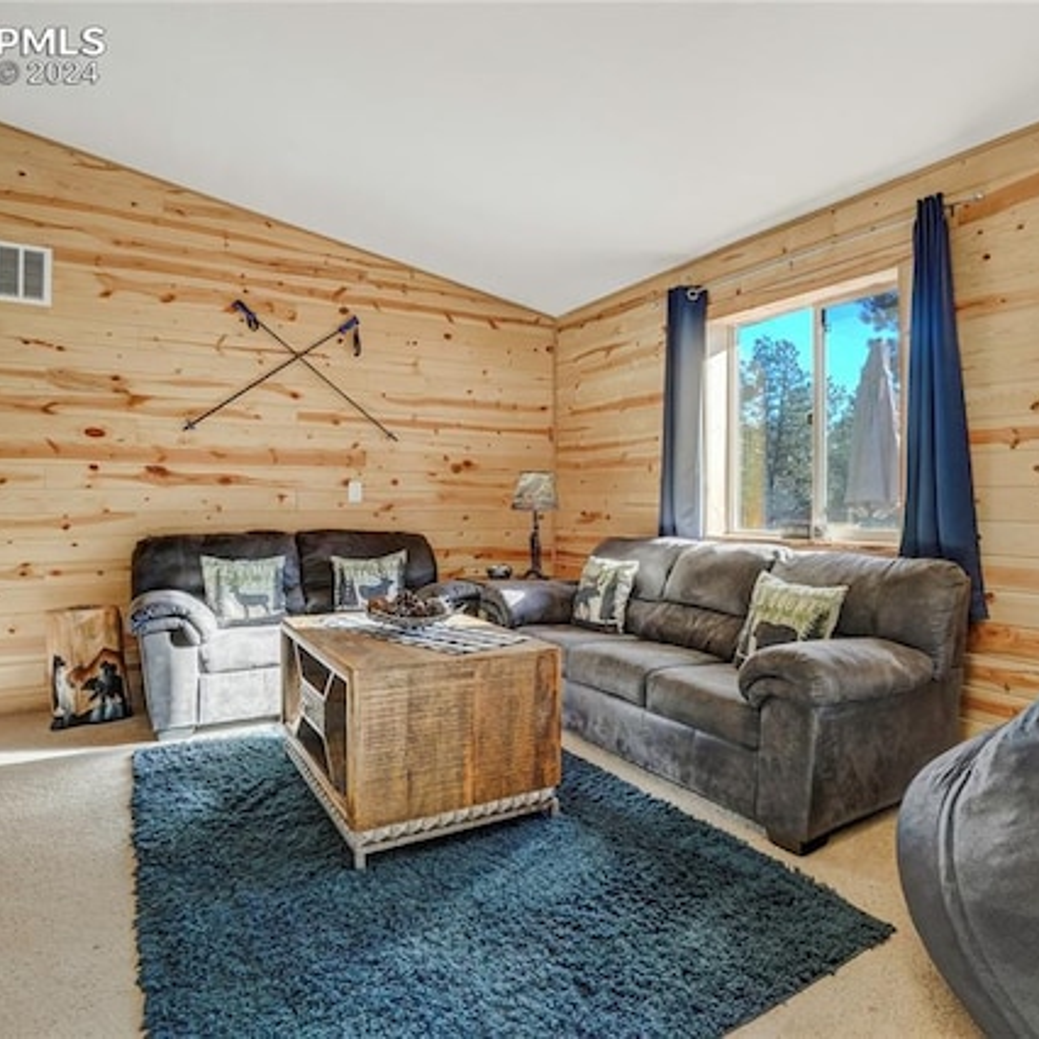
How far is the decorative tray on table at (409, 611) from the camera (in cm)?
288.3
